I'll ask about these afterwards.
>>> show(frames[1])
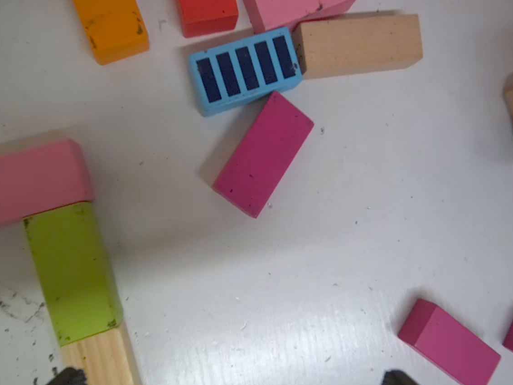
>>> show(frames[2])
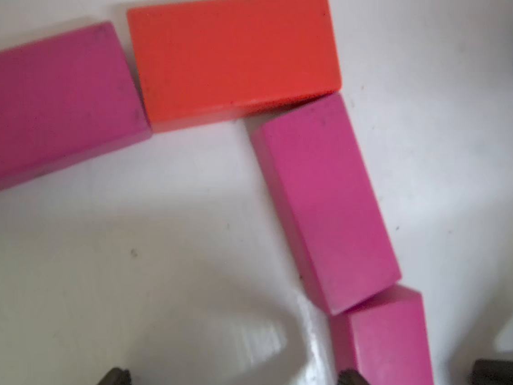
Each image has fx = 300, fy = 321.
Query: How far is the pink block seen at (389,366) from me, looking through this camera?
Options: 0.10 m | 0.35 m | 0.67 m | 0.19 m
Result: 0.10 m
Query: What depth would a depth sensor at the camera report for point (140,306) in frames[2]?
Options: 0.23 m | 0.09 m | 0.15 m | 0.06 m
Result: 0.09 m
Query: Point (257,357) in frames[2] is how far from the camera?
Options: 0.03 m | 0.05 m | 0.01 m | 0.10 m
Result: 0.10 m
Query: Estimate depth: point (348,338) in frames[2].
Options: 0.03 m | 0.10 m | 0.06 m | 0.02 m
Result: 0.10 m
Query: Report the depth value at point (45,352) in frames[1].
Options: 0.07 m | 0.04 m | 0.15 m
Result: 0.15 m
